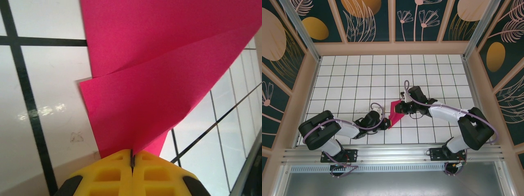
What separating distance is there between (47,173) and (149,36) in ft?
0.303

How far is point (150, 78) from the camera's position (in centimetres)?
9.2

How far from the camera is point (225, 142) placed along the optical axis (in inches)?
8.90

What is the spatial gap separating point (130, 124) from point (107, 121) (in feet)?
0.044

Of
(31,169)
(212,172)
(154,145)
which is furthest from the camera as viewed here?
(212,172)

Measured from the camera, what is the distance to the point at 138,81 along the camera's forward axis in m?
0.095

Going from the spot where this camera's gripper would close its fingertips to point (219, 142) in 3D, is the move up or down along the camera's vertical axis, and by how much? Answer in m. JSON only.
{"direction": "down", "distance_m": 0.023}

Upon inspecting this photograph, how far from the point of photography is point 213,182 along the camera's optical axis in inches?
7.42

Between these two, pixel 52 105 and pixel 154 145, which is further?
pixel 154 145

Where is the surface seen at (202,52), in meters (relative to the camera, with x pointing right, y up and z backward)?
(0.035, 0.023, -0.078)

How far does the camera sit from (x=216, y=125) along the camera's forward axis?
21.0 centimetres

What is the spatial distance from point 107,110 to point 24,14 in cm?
6.1

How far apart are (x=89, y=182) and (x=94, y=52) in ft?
0.223

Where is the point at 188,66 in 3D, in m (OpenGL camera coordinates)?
(0.029, 0.016, -0.081)

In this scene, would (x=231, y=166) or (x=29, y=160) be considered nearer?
(x=29, y=160)

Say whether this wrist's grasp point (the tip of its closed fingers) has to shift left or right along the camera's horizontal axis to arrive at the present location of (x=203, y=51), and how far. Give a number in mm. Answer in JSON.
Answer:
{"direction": "right", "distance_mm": 34}

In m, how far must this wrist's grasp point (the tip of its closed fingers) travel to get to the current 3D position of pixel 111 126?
0.022

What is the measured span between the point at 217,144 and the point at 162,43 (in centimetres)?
16.9

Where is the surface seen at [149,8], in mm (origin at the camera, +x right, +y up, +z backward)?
(12, 57, -100)

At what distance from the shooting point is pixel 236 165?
247mm

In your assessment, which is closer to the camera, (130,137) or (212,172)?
(130,137)

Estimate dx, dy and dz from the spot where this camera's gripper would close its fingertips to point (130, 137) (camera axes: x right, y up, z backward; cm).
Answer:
(-0.1, 1.1, -0.3)

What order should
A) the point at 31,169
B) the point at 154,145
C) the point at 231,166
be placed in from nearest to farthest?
1. the point at 31,169
2. the point at 154,145
3. the point at 231,166

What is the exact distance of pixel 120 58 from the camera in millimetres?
100

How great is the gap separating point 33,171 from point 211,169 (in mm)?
187

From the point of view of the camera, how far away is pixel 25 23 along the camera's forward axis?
0.240 ft

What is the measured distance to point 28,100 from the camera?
0.071 metres
